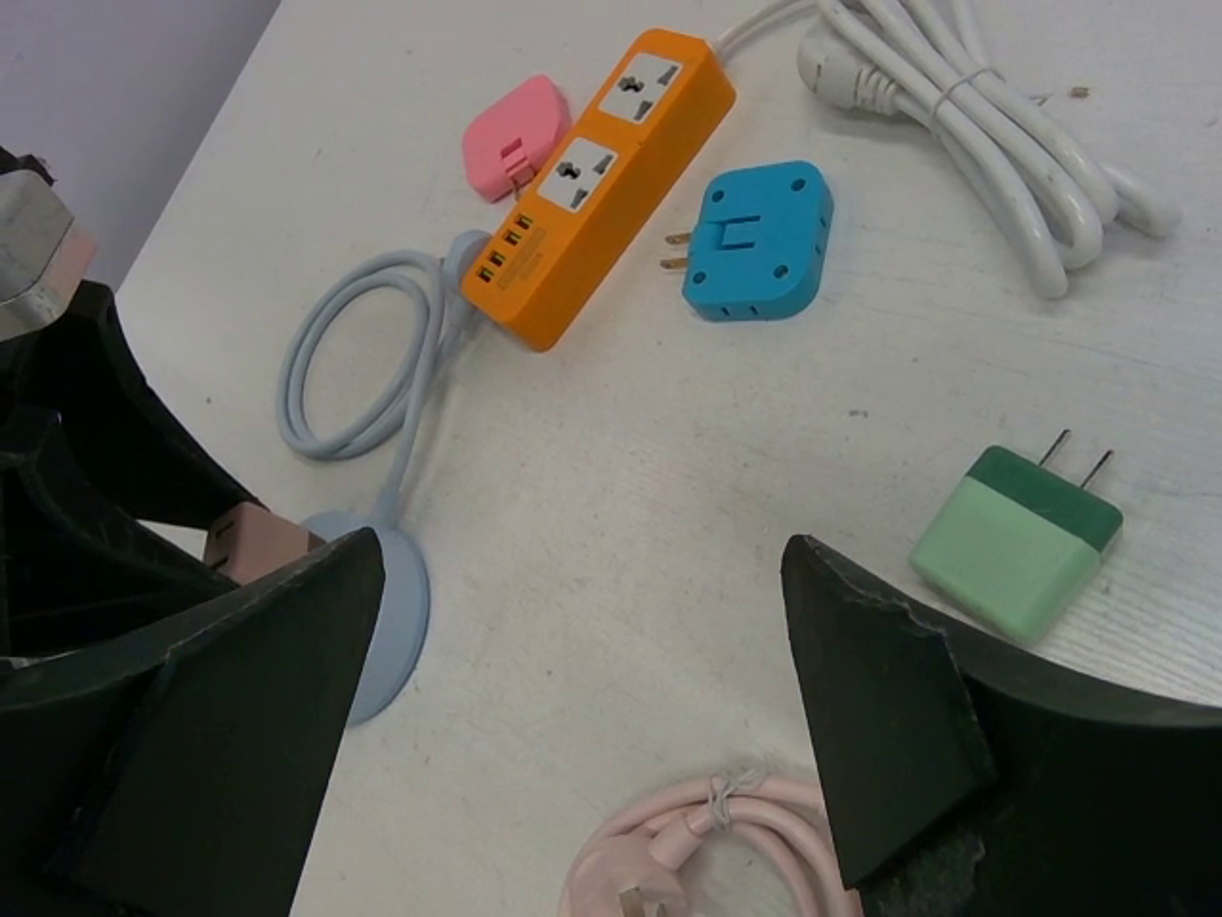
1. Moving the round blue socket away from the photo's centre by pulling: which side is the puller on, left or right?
left
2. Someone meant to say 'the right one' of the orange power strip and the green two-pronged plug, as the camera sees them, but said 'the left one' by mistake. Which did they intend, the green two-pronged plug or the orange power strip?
the green two-pronged plug
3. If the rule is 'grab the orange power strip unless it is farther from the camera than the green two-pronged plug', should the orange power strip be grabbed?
no
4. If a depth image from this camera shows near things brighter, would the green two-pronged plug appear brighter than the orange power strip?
yes
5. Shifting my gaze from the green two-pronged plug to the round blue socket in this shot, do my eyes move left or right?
left
